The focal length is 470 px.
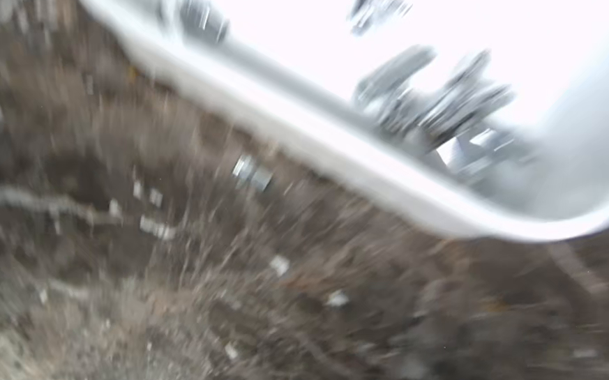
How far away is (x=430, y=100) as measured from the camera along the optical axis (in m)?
0.234

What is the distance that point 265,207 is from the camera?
0.219 metres

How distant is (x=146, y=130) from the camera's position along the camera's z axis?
0.218 meters

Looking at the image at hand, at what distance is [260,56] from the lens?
0.232 metres

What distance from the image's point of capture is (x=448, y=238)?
22.9 centimetres

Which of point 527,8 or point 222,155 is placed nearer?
point 222,155

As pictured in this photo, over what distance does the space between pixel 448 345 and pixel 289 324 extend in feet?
0.224

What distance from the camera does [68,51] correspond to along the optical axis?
0.222 m

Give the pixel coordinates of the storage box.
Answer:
(312,144)

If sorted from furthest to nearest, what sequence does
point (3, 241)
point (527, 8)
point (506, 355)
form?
point (527, 8), point (506, 355), point (3, 241)

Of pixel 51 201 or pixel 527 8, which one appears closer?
pixel 51 201

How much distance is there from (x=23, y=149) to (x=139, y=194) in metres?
0.060

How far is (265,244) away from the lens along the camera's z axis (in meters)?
0.215

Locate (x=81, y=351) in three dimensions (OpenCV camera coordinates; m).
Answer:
(-0.094, 0.062, 0.194)

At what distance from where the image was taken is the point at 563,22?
0.253m

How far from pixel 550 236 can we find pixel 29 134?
8.55 inches

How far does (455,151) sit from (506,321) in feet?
0.235

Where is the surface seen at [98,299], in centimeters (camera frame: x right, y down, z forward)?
(-9.0, 4.3, 19.9)
